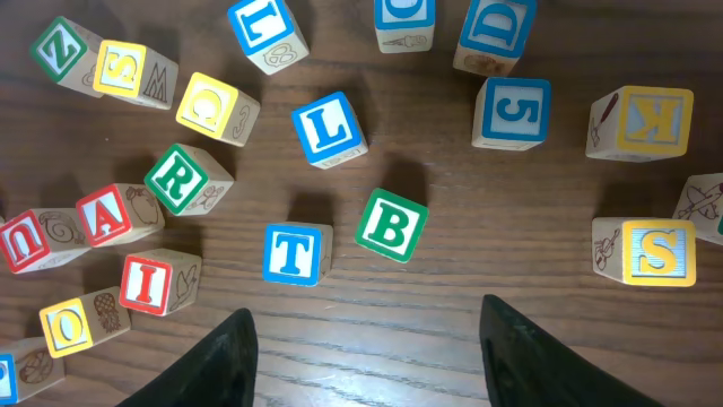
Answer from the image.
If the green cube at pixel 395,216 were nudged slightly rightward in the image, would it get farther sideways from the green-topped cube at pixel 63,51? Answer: Yes.
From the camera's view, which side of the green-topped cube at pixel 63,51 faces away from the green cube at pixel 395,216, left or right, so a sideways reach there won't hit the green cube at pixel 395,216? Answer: Left.
